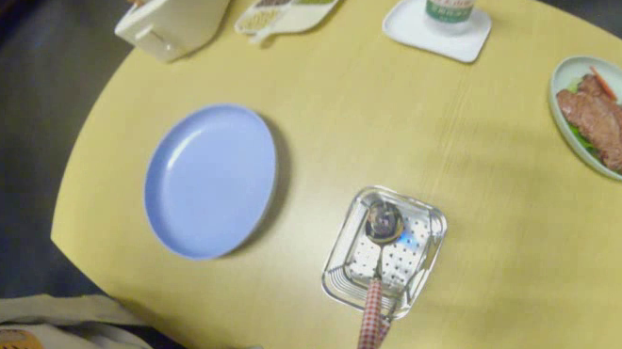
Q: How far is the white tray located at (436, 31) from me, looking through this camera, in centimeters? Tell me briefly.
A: It's 35.6 centimetres away.
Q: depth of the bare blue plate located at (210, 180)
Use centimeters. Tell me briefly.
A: About 39.5 centimetres.
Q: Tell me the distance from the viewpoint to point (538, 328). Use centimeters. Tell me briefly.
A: Estimated at 23.3 centimetres.
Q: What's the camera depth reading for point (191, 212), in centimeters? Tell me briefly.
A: 39.3 centimetres.
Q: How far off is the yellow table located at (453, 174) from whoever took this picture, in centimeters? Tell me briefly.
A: Depth: 31.1 centimetres.
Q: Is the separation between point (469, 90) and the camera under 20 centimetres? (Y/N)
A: N
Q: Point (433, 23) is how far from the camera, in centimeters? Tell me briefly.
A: It's roughly 34.4 centimetres from the lens.
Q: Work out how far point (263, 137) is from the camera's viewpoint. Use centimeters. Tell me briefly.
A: 37.4 centimetres.
